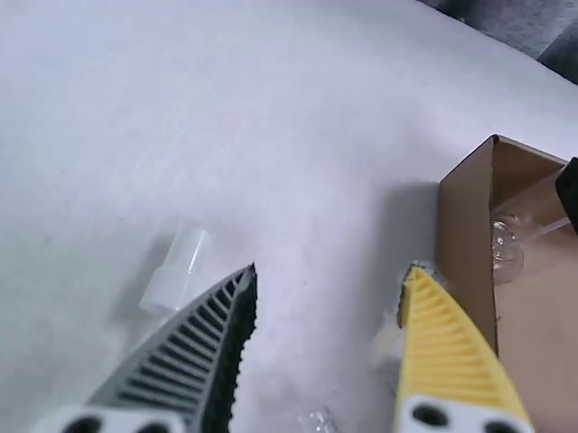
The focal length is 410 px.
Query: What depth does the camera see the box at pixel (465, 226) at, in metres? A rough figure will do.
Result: Approx. 0.21 m
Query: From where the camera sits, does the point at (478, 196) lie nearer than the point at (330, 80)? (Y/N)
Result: Y
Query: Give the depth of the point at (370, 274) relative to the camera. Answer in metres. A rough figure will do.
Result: Approx. 0.22 m
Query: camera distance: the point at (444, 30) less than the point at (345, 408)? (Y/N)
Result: N
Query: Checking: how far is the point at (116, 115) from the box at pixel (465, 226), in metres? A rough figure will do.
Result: Approx. 0.20 m
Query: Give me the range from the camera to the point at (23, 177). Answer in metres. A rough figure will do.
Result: Approx. 0.20 m
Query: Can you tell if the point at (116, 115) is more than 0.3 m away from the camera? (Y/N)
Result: N
